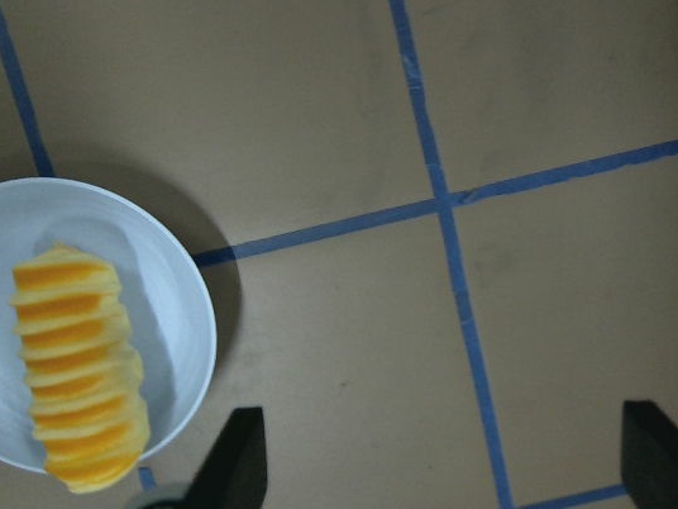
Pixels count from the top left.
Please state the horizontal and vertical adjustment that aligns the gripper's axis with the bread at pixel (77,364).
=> 20.1 cm to the left, then 5.7 cm down
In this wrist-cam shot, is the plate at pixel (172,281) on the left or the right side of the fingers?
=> left
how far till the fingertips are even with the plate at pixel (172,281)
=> 22.8 cm
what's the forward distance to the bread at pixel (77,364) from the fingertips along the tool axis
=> 18.2 cm
